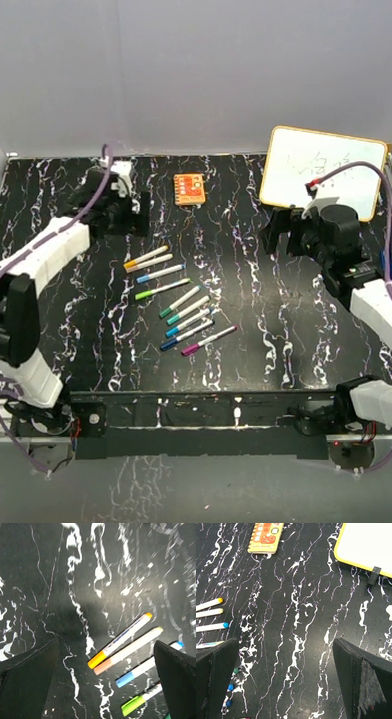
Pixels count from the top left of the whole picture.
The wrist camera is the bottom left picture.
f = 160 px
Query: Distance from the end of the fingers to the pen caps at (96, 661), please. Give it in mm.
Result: Right now, the pen caps at (96, 661) is 103 mm from the gripper tips.
